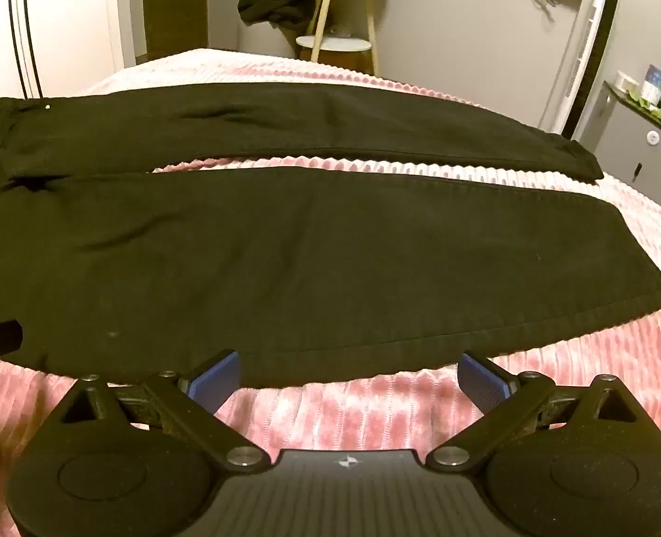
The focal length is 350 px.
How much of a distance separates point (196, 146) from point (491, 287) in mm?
320

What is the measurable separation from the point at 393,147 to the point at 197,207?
0.21m

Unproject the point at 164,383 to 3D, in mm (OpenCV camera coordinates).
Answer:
(-45, 31, 87)

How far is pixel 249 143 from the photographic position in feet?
1.18

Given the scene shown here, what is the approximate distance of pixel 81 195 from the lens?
0.29m

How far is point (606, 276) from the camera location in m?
0.27

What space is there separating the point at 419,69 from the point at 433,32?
24.8 cm

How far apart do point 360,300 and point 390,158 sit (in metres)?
0.19

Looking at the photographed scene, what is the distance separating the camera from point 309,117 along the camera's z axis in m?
0.40

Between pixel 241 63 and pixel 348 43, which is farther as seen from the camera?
pixel 348 43

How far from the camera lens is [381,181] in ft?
1.08

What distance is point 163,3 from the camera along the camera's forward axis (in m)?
2.08

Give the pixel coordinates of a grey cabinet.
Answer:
[644, 147]

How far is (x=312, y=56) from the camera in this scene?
5.525 ft

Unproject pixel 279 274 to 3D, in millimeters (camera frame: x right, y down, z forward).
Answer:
(-36, 4, 252)

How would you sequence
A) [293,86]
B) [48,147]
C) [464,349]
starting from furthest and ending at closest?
[293,86]
[48,147]
[464,349]

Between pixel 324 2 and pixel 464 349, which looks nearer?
pixel 464 349

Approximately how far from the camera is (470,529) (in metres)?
0.04
